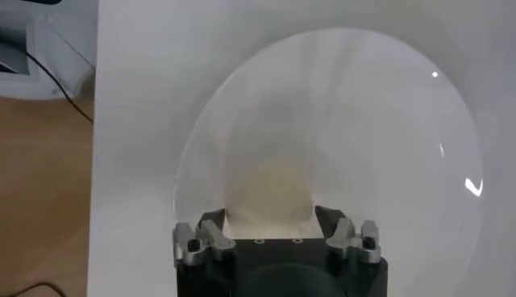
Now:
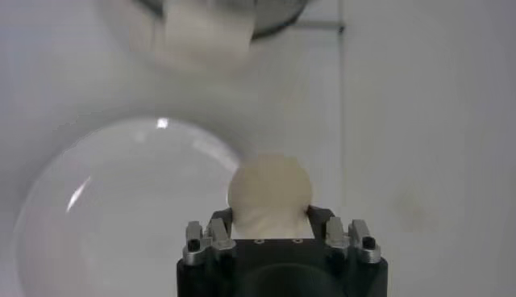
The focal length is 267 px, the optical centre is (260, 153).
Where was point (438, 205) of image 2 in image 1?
out of view
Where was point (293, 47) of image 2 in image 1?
out of view
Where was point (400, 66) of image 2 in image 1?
out of view
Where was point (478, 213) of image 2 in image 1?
out of view
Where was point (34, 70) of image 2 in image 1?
out of view
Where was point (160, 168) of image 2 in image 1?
[351, 124]
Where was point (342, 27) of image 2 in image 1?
out of view
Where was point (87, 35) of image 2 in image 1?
out of view
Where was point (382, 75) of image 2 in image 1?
out of view
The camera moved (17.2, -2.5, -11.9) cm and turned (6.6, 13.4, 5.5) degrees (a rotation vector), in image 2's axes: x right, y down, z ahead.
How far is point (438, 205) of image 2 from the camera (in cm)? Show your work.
Match in image 1: out of view, so can't triangulate
Estimated depth ≈ 41.3 cm
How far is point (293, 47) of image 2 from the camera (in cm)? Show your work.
Match in image 1: out of view, so can't triangulate
Estimated depth ≈ 51.5 cm
